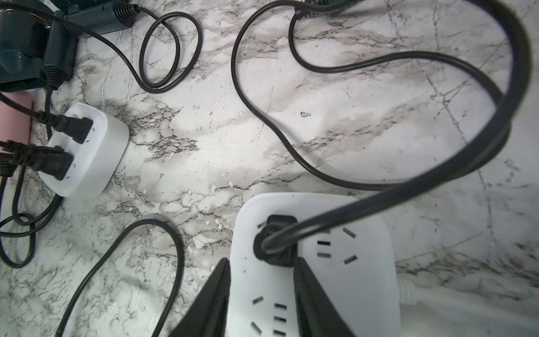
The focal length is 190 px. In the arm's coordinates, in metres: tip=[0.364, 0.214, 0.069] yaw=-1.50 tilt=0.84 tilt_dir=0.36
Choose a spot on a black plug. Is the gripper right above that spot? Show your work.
Black plug: at (49, 160)
Spot straight below the gripper: (286, 257)
Offset right in the image ≈ -0.244 m
Offset up in the image ≈ 0.083 m
Image right, in the arm's axes = (cos(yaw), sin(yaw)) = (cos(-1.50), sin(-1.50)) = (0.071, -0.997)
Image up, in the arm's axes = (-sin(yaw), cos(yaw)) = (0.997, 0.071)
Move = offset right × image right + offset up × image up = -0.244 × (0.071, -0.997) + 0.083 × (0.997, 0.071) = (0.065, 0.249) m
Target = tip + move = (0.364, 0.214) + (0.065, 0.249) = (0.429, 0.463) m
Distance to move = √(0.065² + 0.249²) = 0.257 m
Lined up (within 0.02 m)? 0.257 ≥ 0.02, so no
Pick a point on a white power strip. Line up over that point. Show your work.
White power strip: at (98, 155)
Spot straight below the gripper: (286, 257)
Offset right in the image ≈ -0.202 m
Offset up in the image ≈ 0.093 m
Image right, in the arm's axes = (cos(yaw), sin(yaw)) = (cos(-1.50), sin(-1.50)) = (0.071, -0.997)
Image up, in the arm's axes = (-sin(yaw), cos(yaw)) = (0.997, 0.071)
Move = offset right × image right + offset up × image up = -0.202 × (0.071, -0.997) + 0.093 × (0.997, 0.071) = (0.078, 0.208) m
Target = tip + move = (0.364, 0.214) + (0.078, 0.208) = (0.442, 0.422) m
Distance to move = √(0.078² + 0.208²) = 0.222 m
Already lined up (within 0.02 m)? 0.222 ≥ 0.02, so no
